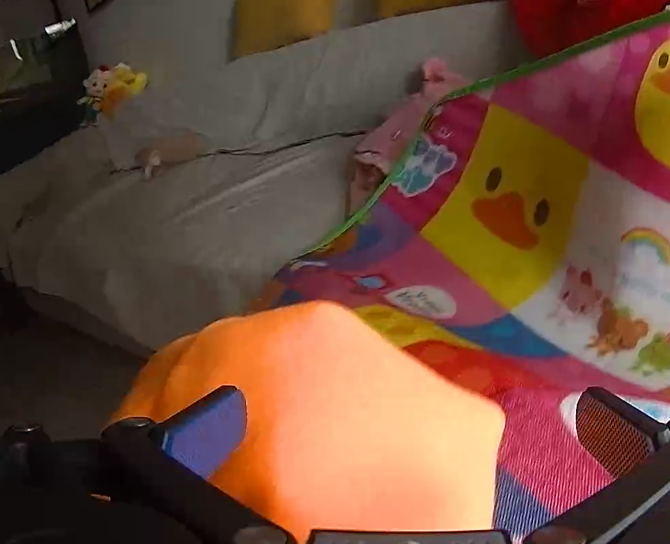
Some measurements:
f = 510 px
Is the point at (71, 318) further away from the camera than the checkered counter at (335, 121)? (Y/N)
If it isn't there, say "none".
none
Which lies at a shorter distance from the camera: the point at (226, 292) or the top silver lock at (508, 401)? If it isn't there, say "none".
none
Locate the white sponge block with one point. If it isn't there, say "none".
none
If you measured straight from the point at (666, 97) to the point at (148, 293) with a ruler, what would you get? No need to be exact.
Around 39 inches
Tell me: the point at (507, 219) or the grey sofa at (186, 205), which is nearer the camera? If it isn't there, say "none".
The point at (507, 219)
